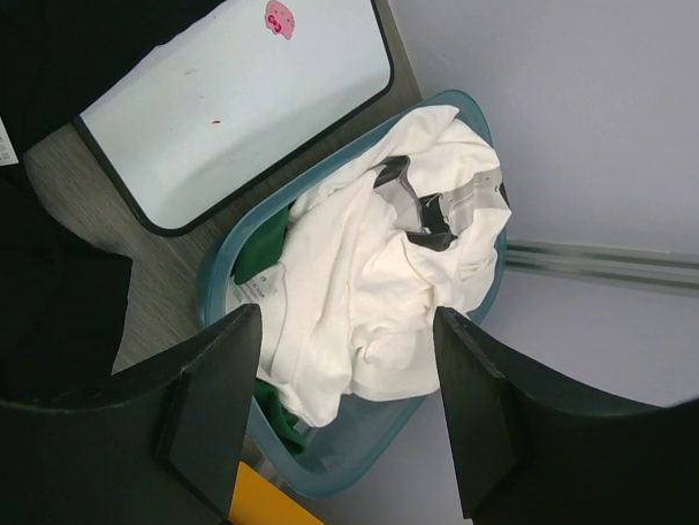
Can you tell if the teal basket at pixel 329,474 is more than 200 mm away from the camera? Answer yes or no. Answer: Yes.
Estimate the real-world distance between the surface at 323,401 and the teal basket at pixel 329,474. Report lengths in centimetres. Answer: Around 5.6 cm.
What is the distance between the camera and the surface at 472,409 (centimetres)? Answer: Around 10.1 cm.
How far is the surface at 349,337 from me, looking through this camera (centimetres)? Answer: Around 39.7 cm.
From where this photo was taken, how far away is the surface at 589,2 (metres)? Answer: Around 0.354 m.
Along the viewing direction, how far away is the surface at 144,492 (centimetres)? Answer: Around 7.0 cm.
